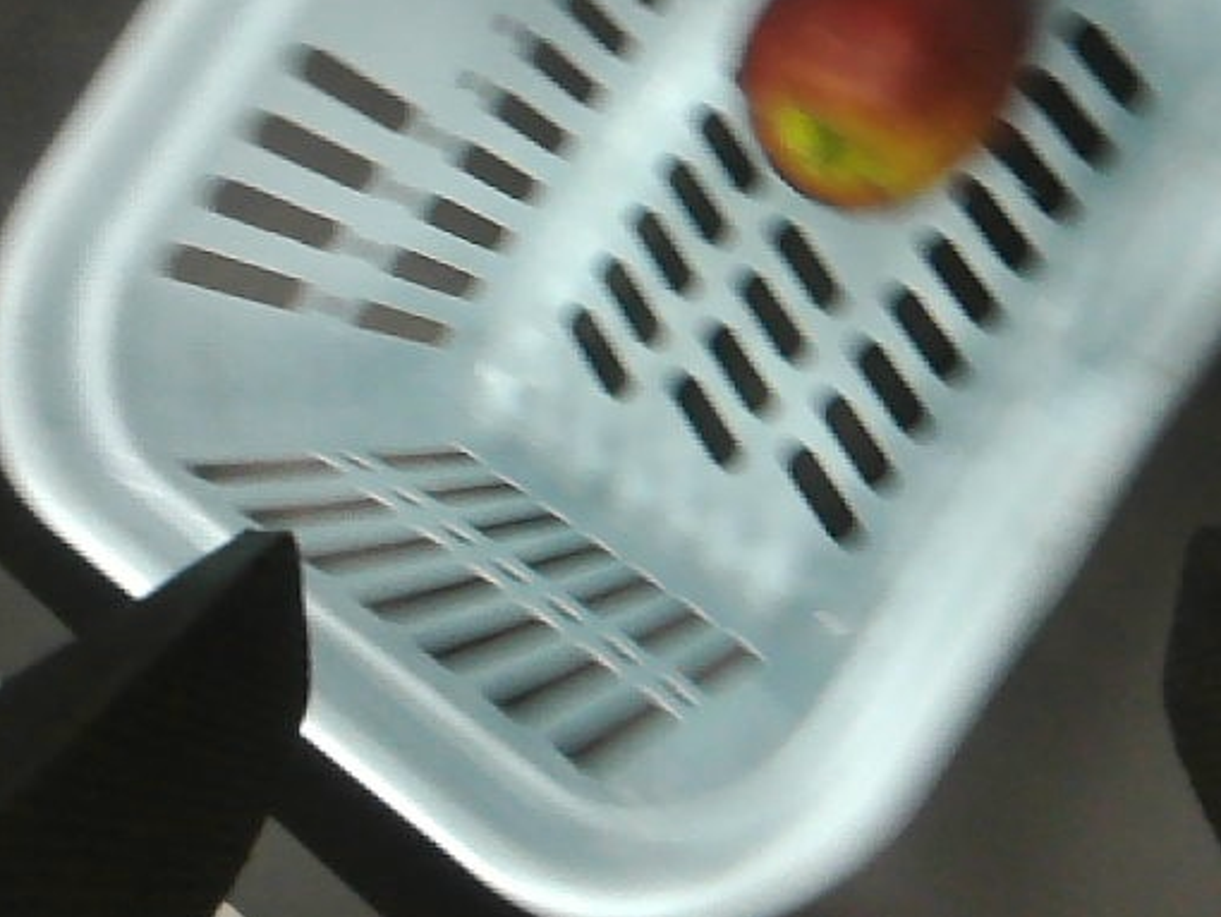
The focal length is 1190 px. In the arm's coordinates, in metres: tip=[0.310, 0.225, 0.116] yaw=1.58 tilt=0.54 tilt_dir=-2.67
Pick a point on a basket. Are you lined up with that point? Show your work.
Basket: at (685, 480)
Going straight down, the gripper lands at: (926, 519)
Offset right in the picture ≈ -0.068 m
Offset up in the picture ≈ 0.010 m
Picture right, in the arm's axes = (cos(yaw), sin(yaw)) = (cos(1.58), sin(1.58)) = (-0.009, 1.000)
Picture up, in the arm's axes = (-sin(yaw), cos(yaw)) = (-1.000, -0.009)
Move = offset right × picture right + offset up × picture up = -0.068 × (-0.009, 1.000) + 0.010 × (-1.000, -0.009) = (-0.009, -0.068) m
Target = tip + move = (0.310, 0.225) + (-0.009, -0.068) = (0.301, 0.157) m
Length of the move = √((-0.009)² + (-0.068)²) = 0.069 m
Lined up (within 0.02 m)? 0.069 ≥ 0.02, so no
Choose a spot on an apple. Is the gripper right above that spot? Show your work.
Apple: at (889, 46)
Going straight down, the gripper lands at: (926, 519)
Offset right in the picture ≈ -0.006 m
Offset up in the picture ≈ 0.118 m
Picture right, in the arm's axes = (cos(yaw), sin(yaw)) = (cos(1.58), sin(1.58)) = (-0.009, 1.000)
Picture up, in the arm's axes = (-sin(yaw), cos(yaw)) = (-1.000, -0.009)
Move = offset right × picture right + offset up × picture up = -0.006 × (-0.009, 1.000) + 0.118 × (-1.000, -0.009) = (-0.118, -0.007) m
Target = tip + move = (0.310, 0.225) + (-0.118, -0.007) = (0.192, 0.218) m
Length of the move = √((-0.118)² + (-0.007)²) = 0.118 m
Lined up (within 0.02 m)? 0.118 ≥ 0.02, so no
